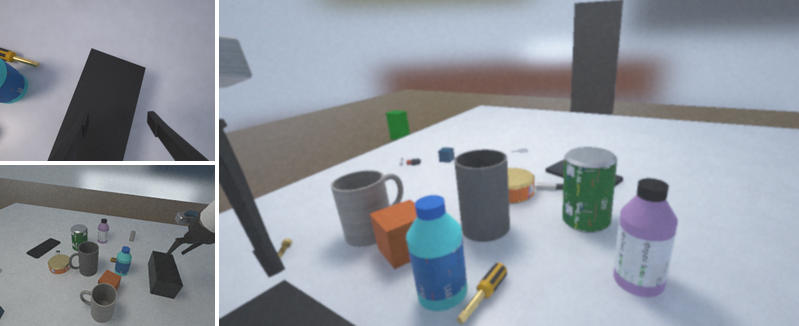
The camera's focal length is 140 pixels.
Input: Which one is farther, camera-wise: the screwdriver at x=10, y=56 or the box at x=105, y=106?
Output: screwdriver
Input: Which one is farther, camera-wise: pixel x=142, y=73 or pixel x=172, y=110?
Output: pixel x=172, y=110
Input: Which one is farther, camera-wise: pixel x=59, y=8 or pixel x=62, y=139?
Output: pixel x=59, y=8
